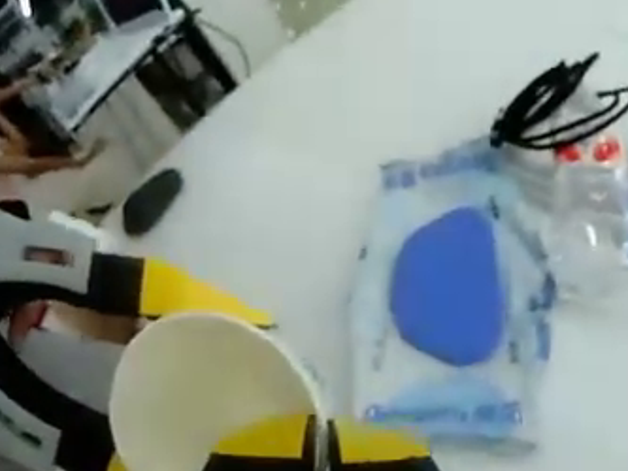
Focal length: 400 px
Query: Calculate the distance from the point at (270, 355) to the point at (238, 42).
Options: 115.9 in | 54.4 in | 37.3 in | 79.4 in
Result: 79.4 in
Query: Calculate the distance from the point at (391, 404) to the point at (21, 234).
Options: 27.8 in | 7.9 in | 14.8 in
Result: 7.9 in
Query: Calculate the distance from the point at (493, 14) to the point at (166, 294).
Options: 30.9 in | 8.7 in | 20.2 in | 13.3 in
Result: 20.2 in
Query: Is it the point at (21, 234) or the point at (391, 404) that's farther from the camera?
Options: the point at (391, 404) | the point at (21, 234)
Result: the point at (391, 404)
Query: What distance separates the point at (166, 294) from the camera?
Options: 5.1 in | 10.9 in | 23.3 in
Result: 5.1 in
